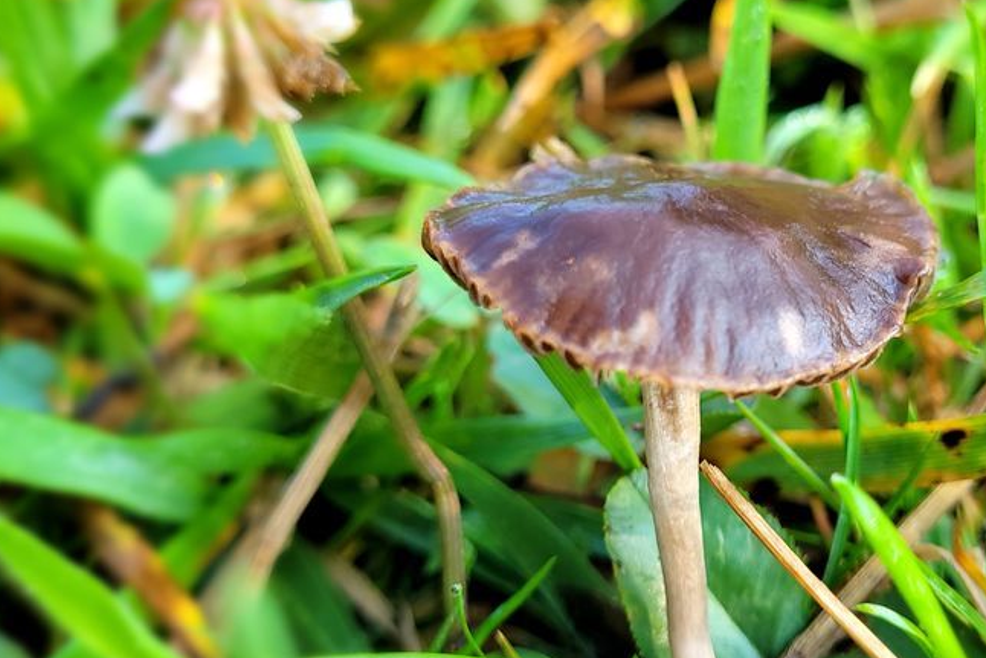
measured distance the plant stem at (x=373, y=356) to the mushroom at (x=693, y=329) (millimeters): 29
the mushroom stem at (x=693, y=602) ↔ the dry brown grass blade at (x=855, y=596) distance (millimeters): 13
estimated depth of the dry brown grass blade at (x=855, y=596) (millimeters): 107
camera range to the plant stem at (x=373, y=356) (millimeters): 110
